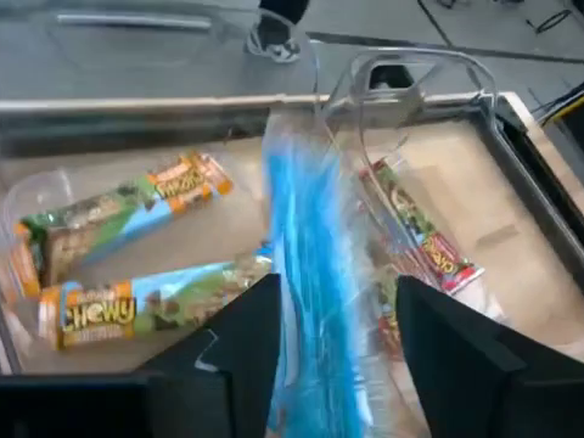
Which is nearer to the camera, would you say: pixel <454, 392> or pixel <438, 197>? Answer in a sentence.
In this photo, of pixel <454, 392> and pixel <438, 197>, the one closer to the camera is pixel <454, 392>.
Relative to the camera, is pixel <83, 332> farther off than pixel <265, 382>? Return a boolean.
true
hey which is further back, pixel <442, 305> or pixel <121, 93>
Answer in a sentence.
Between pixel <442, 305> and pixel <121, 93>, the one lying at greater depth is pixel <121, 93>.
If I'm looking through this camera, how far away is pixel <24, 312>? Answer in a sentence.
The camera is separated from pixel <24, 312> by 19.2 cm.
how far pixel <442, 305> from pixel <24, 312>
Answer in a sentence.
A string stretched from pixel <442, 305> to pixel <24, 312> would measure 19.6 cm.
